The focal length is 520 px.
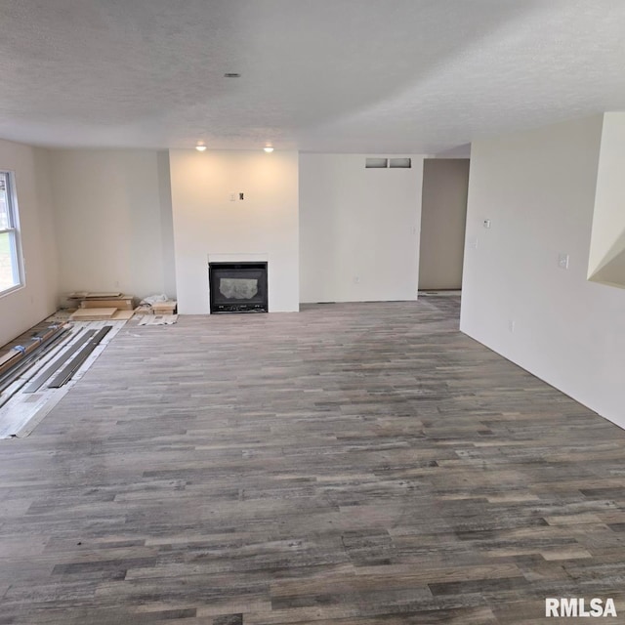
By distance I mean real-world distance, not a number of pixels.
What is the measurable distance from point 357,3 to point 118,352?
4878 mm

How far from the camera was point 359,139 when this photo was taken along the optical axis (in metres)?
5.97

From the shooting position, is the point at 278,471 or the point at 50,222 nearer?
the point at 278,471

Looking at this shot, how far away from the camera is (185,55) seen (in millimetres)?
2441

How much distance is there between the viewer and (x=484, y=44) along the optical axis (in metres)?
2.22

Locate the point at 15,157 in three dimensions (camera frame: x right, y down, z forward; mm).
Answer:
(-3635, -1892, 6402)

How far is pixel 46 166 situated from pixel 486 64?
683cm

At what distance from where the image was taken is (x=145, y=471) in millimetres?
3271

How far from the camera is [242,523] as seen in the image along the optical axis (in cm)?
274

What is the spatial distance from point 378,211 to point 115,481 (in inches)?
247

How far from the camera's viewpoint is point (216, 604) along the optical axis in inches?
86.2

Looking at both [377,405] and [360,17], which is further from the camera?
[377,405]

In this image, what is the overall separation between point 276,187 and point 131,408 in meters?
4.25

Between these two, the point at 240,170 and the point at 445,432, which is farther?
the point at 240,170

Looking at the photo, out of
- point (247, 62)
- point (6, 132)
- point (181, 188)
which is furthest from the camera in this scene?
point (181, 188)

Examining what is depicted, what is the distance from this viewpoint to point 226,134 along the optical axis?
544 centimetres

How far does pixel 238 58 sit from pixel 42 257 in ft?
19.3

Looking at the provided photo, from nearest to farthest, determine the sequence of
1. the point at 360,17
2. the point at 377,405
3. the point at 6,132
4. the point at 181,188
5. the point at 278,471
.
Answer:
the point at 360,17, the point at 278,471, the point at 377,405, the point at 6,132, the point at 181,188

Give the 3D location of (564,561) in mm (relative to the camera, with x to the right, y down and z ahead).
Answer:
(1185, 1167, 2459)

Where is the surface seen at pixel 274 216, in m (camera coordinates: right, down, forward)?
(-0.54, -1.39, 7.59)

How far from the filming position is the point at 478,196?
621 cm

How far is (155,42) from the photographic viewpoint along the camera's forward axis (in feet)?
7.38

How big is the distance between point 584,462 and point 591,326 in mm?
1303
